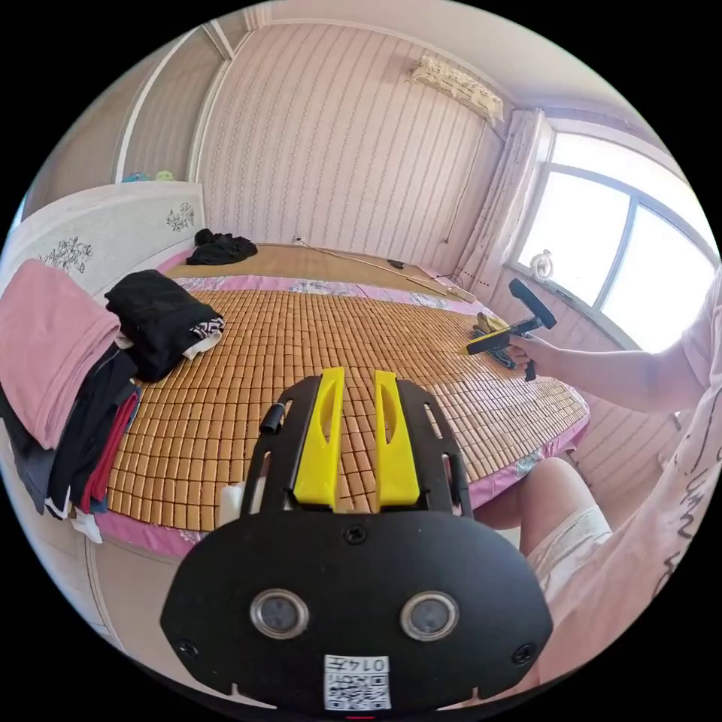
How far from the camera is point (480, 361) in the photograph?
72.6cm

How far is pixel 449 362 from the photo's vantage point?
663mm

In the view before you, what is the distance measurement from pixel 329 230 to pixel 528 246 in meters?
1.903

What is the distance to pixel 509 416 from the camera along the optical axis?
521mm

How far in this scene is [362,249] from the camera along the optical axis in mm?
1770

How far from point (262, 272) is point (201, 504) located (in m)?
1.038

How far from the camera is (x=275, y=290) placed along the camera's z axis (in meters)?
0.791

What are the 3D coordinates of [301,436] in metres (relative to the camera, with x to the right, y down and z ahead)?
(-0.025, 0.027, 0.079)

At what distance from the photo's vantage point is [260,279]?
866 millimetres

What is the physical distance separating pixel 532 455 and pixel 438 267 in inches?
83.55

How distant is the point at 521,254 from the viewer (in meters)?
1.562

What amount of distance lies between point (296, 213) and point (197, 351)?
63.24 inches

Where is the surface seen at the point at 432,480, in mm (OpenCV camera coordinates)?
(24, 39, 65)

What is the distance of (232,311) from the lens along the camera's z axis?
1.990 ft

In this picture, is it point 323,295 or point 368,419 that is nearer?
point 368,419

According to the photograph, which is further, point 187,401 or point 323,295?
point 323,295

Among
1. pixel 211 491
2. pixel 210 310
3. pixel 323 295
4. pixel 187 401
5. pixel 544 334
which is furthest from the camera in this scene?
pixel 544 334

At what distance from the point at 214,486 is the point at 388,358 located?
50.6cm

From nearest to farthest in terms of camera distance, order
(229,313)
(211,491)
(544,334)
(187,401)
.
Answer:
(211,491)
(187,401)
(229,313)
(544,334)

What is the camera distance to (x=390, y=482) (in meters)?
0.065

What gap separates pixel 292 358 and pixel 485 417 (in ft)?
1.699

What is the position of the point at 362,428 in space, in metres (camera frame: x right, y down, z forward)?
(-0.002, 0.113, 0.391)

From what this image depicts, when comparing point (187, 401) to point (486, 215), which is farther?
point (486, 215)
